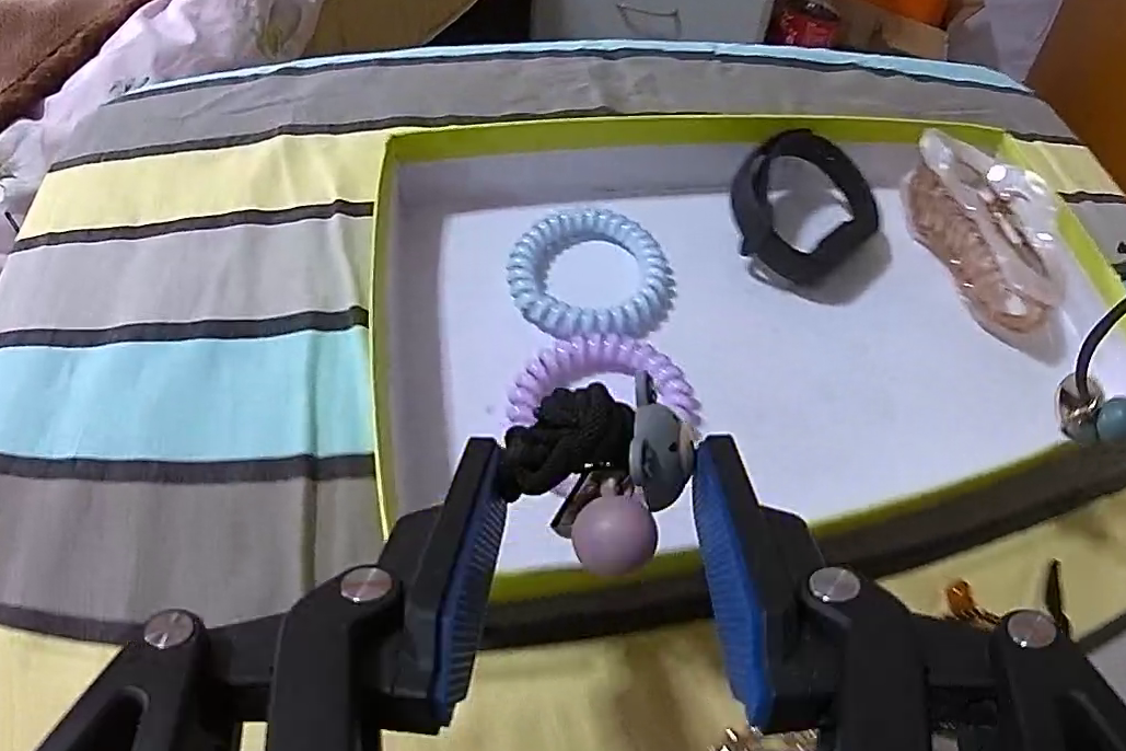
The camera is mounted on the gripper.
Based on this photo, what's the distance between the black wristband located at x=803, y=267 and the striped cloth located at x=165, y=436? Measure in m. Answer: 0.215 m.
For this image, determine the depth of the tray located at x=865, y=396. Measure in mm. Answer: 208 mm.
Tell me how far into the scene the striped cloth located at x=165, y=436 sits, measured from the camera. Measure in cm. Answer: 17.2 cm.
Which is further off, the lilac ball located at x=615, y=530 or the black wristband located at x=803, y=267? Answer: The black wristband.
